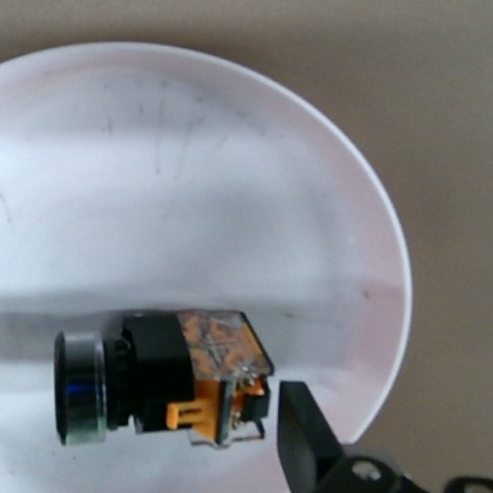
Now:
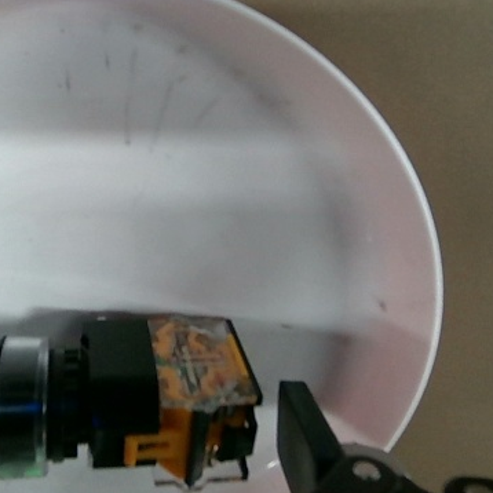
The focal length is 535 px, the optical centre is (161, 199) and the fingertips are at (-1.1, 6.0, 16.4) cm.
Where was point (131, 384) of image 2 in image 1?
[169, 363]
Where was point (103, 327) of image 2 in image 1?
[142, 321]
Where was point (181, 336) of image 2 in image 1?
[205, 326]
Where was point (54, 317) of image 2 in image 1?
[99, 315]
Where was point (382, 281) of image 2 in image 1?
[363, 275]
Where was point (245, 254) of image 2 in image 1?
[253, 255]
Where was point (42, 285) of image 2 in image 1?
[88, 288]
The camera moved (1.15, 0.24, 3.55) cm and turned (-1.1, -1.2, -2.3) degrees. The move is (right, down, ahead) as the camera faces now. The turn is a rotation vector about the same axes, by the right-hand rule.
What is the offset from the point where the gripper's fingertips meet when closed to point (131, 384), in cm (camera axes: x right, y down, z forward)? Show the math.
Same point in image 1: (169, 363)
Lens distortion: small
Corrected for the turn = (169, 363) rotated by (1.1, 1.2, 2.3) degrees = (174, 352)
Shift in x = 174 − 131 = 43 px
Pixels from centre = 174 − 161 = 13 px
Depth = (focal length × move right − pixels from centre × move ahead) ÷ shift = (535 × 1.15 − 13 × 3.55) ÷ 43 = (615.25 − 46.15) ÷ 43 = 569.1 ÷ 43 = 13.2 cm
Right of the camera = (x − centre x) × depth ÷ focal length = (131 − 161) × 13.2 ÷ 535 = -0.7 cm
Down from the camera = (y − centre y) × depth ÷ focal length = (384 − 199) × 13.2 ÷ 535 = 4.6 cm
Offset = (right, down, depth) − fingertips = (-0.7, 4.6, 13.2) − (-1.1, 6.0, 16.4) = (0.4, -1.4, -3.2) cm
If I closed now, would that point be between the fingertips? maybe
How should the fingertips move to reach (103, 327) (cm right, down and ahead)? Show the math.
Same point in image 1: (142, 321)
Lens distortion: small
Corrected for the turn = (142, 321) rotated by (1.1, 1.2, 2.3) degrees = (149, 310)
Shift in x = 149 − 103 = 46 px
Pixels from centre = 149 − 161 = -12 px
Depth = (focal length × move right − pixels from centre × move ahead) ÷ shift = (535 × 1.15 − (-12) × 3.55) ÷ 46 = (615.25 − (-42.6)) ÷ 46 = 657.85 ÷ 46 = 14.3 cm
Right of the camera = (x − centre x) × depth ÷ focal length = (103 − 161) × 14.3 ÷ 535 = -1.6 cm
Down from the camera = (y − centre y) × depth ÷ focal length = (327 − 199) × 14.3 ÷ 535 = 3.4 cm
Offset = (right, down, depth) − fingertips = (-1.6, 3.4, 14.3) − (-1.1, 6.0, 16.4) = (-0.5, -2.6, -2.1) cm
If I closed now, would that point be between the fingertips? no
